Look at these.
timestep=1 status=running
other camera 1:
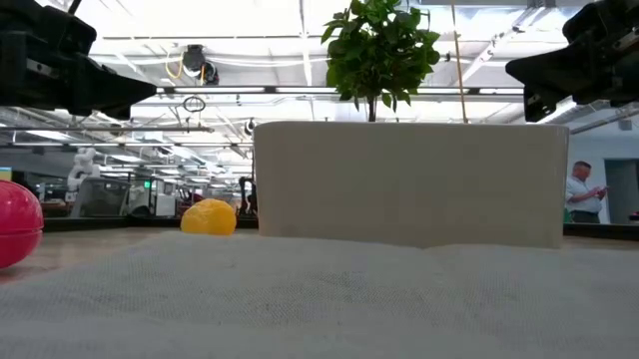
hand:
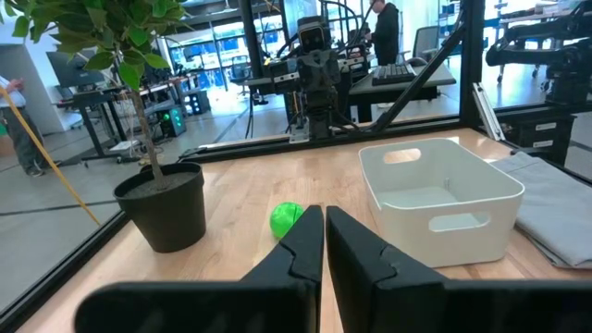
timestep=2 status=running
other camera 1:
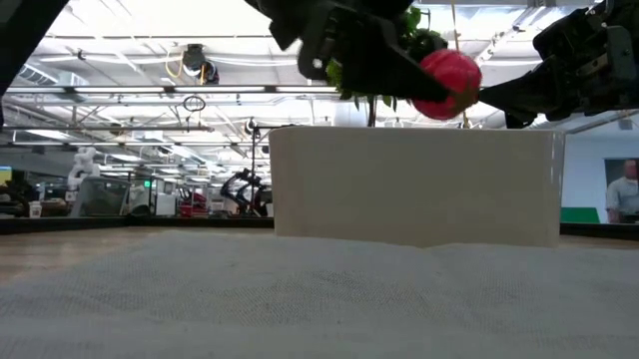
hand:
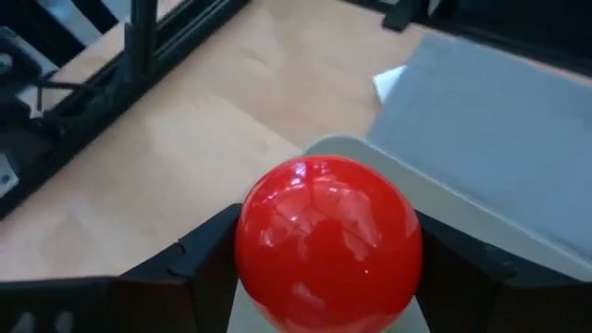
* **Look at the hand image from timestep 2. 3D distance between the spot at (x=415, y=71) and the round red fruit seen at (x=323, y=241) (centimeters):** 23.4
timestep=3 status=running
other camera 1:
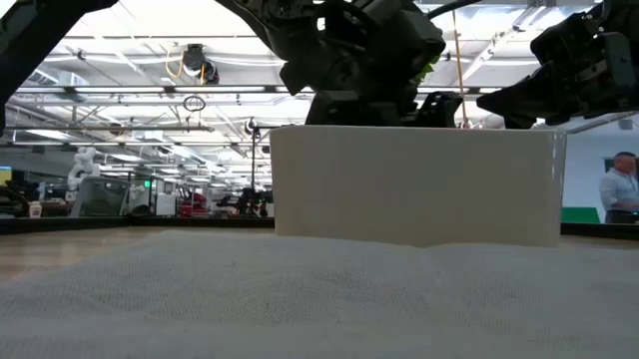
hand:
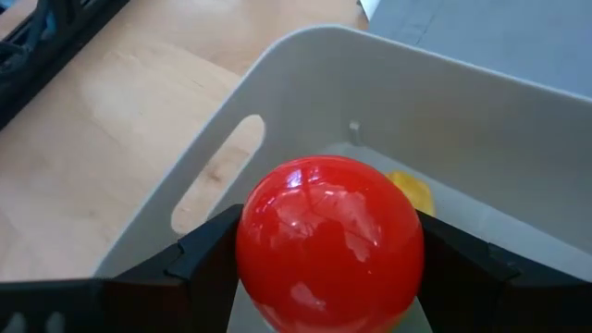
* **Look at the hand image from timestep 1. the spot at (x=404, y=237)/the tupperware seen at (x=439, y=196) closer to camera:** spot at (x=404, y=237)
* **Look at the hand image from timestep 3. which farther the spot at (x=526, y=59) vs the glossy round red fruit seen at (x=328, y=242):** spot at (x=526, y=59)
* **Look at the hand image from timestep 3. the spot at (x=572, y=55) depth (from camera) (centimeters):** 15.4
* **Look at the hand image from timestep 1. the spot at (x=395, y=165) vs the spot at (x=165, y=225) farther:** spot at (x=395, y=165)
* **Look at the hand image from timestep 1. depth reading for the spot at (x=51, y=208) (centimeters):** 285.1
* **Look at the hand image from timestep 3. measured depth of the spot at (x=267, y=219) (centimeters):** 7.5
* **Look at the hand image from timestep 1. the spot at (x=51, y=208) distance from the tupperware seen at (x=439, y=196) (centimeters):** 355.1
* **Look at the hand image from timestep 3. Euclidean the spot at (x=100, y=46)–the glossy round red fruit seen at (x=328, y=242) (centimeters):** 32.6
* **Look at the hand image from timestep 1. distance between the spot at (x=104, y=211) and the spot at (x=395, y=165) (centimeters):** 275.9
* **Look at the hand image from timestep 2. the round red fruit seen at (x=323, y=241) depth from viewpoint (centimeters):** 7.0
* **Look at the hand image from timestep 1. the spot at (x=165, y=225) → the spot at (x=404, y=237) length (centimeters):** 29.9
